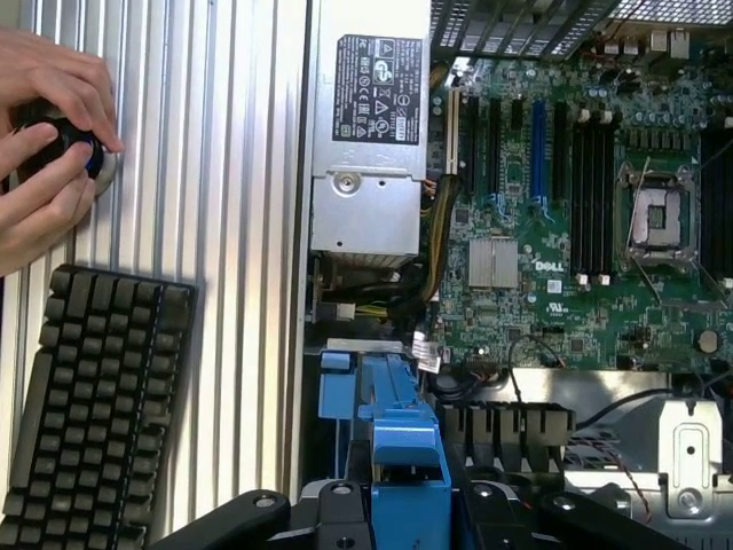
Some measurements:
Report the depth value at the keyboard @ x=91, y=411. Answer in cm.
Answer:
about 37.6 centimetres
If you measured from the camera, would pixel x=141, y=291 or pixel x=406, y=70 be closer?
Answer:
pixel x=406, y=70
What's the depth to pixel x=101, y=527 in cm?
Answer:
about 37.2 centimetres
At what distance from the camera does pixel x=239, y=510 appear in cm?
Answer:
about 9.0 centimetres
How far from the camera would you say pixel x=568, y=361 is in cm?
Answer:
about 40.3 centimetres
What depth does the camera see pixel x=462, y=159 at in cm?
Answer:
about 40.4 centimetres
